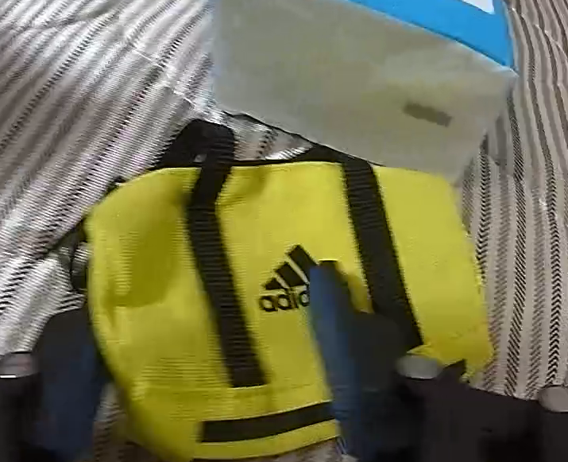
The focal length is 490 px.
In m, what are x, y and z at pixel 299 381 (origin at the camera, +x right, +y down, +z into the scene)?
(0.004, 0.035, 0.110)

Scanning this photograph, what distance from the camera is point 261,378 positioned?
10.7 cm

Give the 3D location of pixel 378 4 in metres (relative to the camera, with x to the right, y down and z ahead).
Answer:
(0.026, -0.057, 0.115)

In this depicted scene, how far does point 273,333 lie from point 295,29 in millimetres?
79

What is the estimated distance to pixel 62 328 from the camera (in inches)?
3.65

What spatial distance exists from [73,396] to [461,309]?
0.09m

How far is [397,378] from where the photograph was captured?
0.09 meters

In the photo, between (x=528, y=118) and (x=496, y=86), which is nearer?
(x=496, y=86)

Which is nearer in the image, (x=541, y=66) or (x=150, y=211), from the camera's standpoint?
(x=150, y=211)

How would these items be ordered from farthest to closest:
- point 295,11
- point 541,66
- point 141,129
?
point 541,66 → point 141,129 → point 295,11

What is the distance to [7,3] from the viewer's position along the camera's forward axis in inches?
6.87

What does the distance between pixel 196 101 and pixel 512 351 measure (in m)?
0.13

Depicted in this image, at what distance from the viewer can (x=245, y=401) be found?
0.10 m

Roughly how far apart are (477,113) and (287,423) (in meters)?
0.10

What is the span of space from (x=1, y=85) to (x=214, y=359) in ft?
0.41

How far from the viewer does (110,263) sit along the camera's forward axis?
0.329 ft

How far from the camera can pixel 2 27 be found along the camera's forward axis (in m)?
0.17

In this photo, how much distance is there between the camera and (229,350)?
106mm

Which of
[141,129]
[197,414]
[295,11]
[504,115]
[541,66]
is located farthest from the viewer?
[541,66]

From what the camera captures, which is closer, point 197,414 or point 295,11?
point 197,414

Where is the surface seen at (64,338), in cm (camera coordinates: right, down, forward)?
(-4.3, 2.3, 9.0)

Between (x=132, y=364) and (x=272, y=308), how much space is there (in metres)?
0.03

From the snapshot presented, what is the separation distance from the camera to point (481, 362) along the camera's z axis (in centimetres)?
12.1
